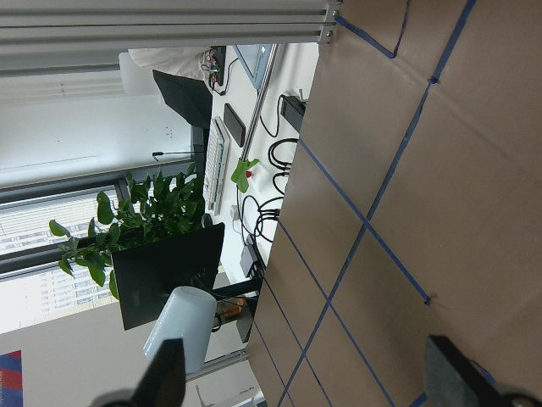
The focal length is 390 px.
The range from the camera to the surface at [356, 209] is 26 in.
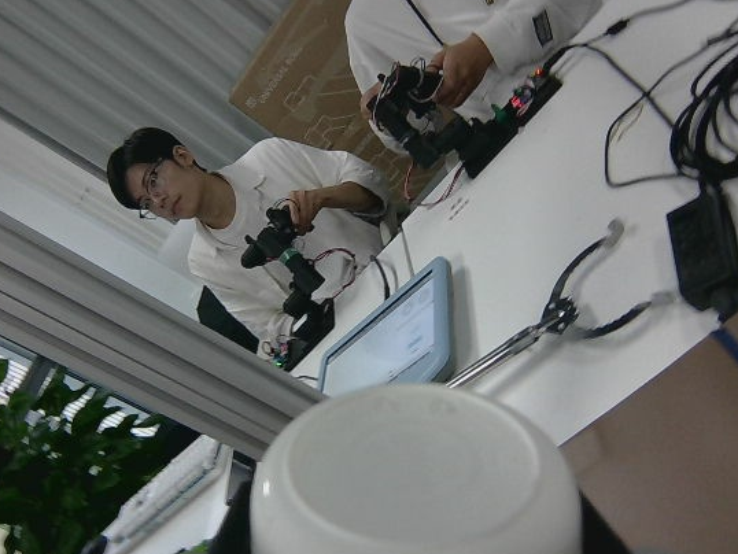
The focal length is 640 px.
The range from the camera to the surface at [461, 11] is 50 in.
